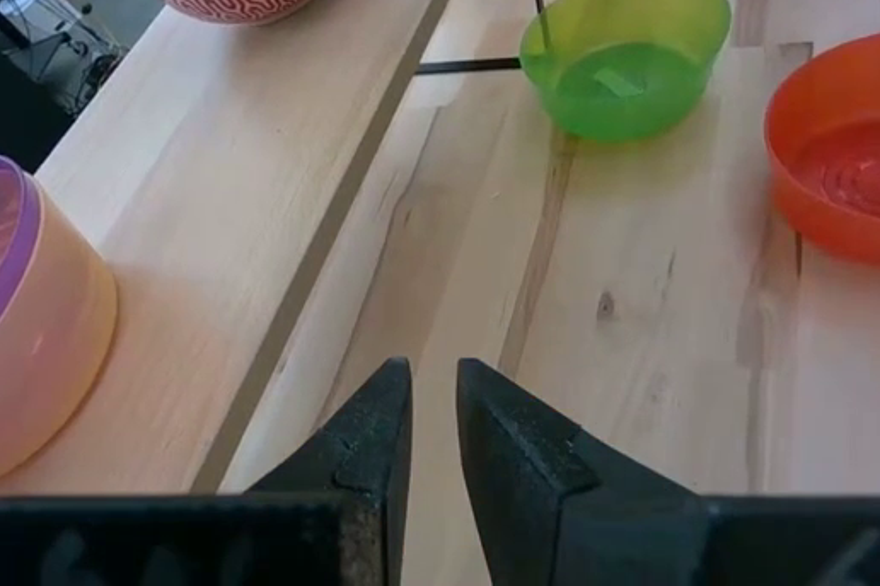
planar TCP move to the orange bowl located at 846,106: 9.1 inches to the right and 1.8 inches up
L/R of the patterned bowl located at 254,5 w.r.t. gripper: left
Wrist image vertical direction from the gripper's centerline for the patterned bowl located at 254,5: up
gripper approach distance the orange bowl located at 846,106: 8.0 inches
